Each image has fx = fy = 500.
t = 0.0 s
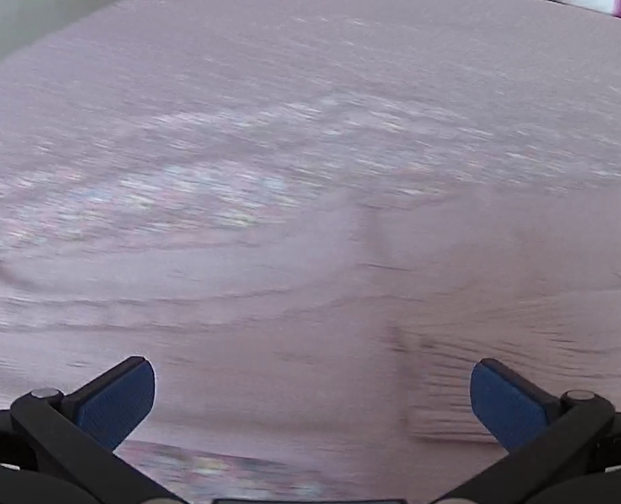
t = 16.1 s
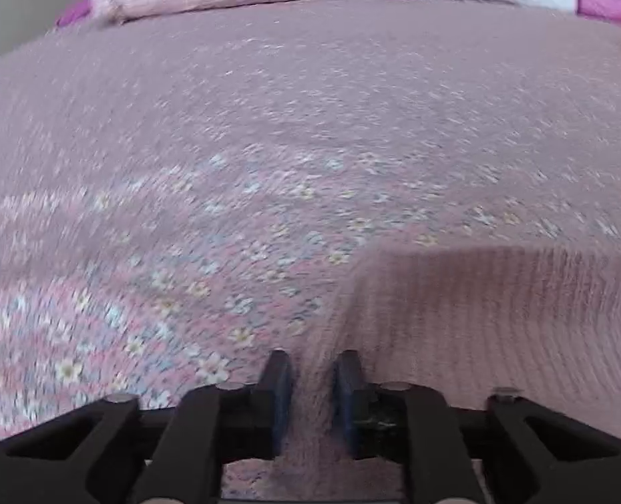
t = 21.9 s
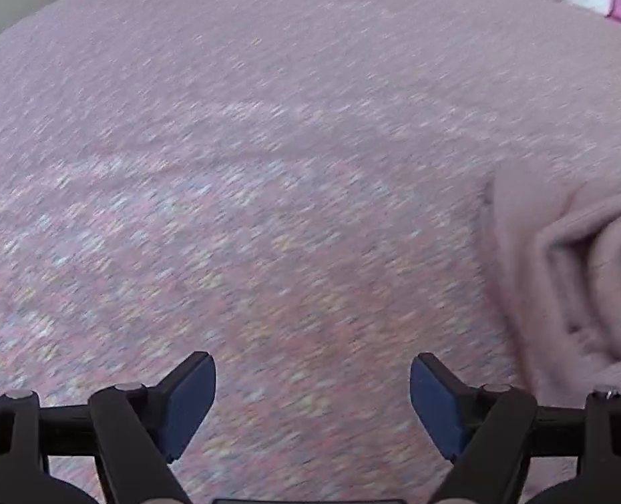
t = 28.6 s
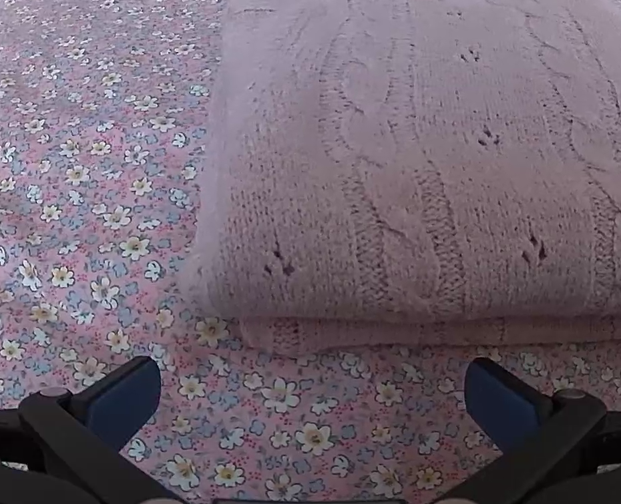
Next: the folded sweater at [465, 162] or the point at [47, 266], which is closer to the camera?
the folded sweater at [465, 162]
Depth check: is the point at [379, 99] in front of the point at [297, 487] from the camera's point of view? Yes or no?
no
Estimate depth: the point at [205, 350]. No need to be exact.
17 centimetres
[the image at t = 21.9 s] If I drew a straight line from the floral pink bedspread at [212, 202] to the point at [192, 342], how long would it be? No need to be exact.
11 centimetres
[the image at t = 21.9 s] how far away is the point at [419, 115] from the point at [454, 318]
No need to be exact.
23 centimetres
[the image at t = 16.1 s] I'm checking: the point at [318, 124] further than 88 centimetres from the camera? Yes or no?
no
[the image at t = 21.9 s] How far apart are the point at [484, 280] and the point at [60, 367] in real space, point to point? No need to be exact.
25 centimetres
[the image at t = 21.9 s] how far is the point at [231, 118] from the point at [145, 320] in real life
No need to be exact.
21 centimetres
